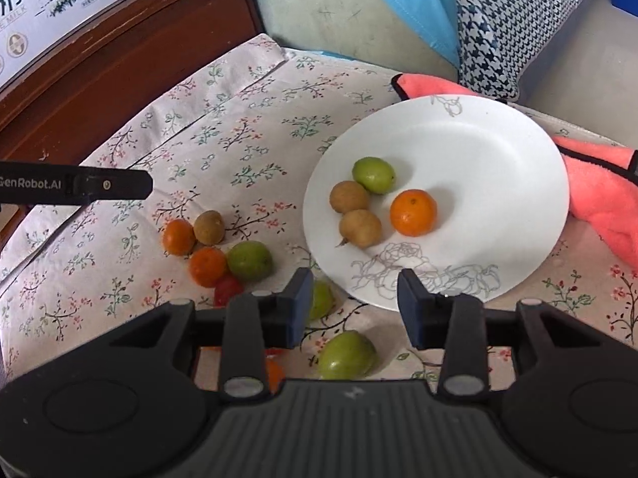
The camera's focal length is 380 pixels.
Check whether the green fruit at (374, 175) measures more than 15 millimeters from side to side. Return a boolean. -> True
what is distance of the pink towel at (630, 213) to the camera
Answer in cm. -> ~21 centimeters
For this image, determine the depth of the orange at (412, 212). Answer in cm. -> ~25 centimeters
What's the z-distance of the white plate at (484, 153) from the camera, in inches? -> ~12 inches
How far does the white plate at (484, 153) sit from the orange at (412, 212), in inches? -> ~4 inches
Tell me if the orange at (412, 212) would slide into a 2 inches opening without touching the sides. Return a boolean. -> True
